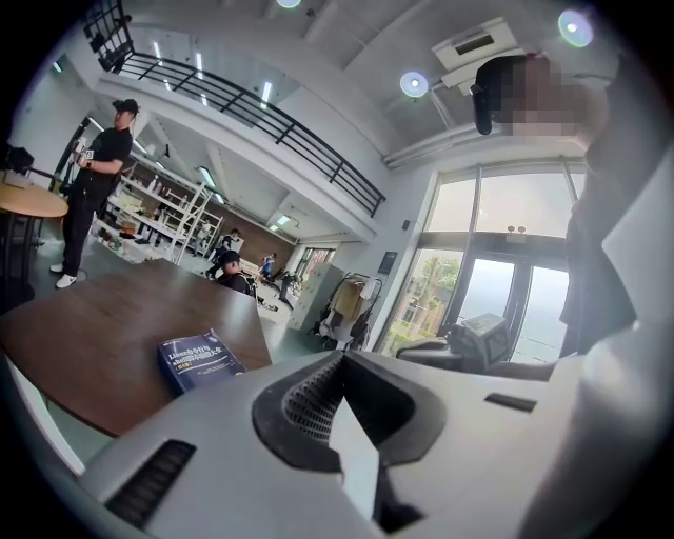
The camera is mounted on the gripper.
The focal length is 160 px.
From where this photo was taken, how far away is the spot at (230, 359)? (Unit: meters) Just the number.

0.376

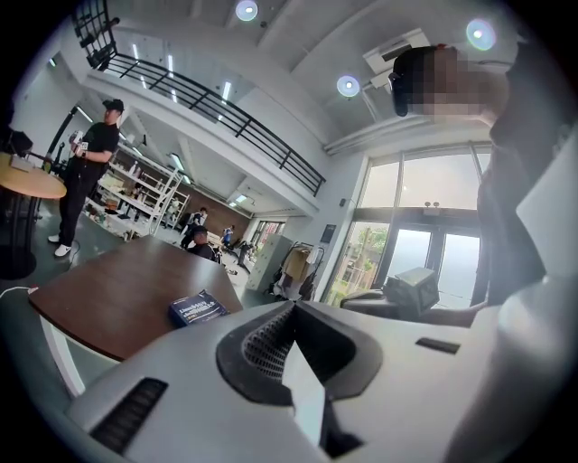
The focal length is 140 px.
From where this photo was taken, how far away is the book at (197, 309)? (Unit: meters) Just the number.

0.440

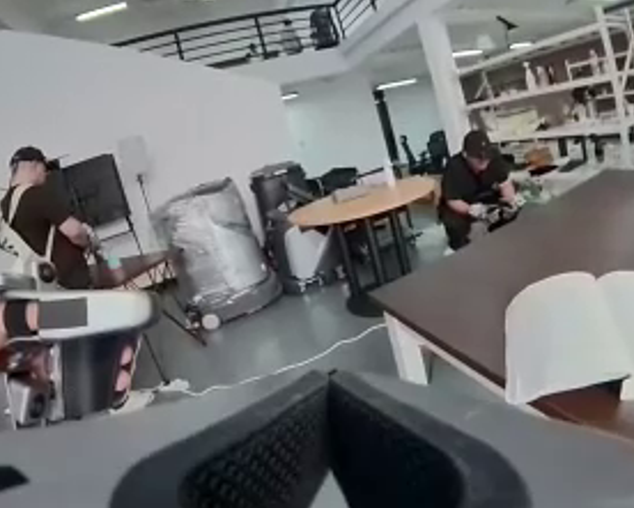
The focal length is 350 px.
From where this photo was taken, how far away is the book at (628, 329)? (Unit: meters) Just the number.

0.396

